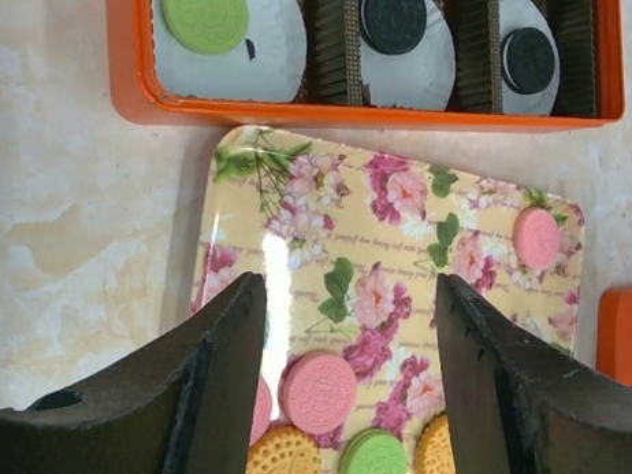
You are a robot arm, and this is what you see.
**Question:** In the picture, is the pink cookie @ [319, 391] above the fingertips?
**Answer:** Nope.

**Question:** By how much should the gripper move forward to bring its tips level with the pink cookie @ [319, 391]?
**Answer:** 5.2 centimeters forward.

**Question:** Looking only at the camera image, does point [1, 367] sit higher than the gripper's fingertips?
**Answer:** Nope.

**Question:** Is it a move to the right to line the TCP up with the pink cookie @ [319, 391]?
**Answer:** Nope

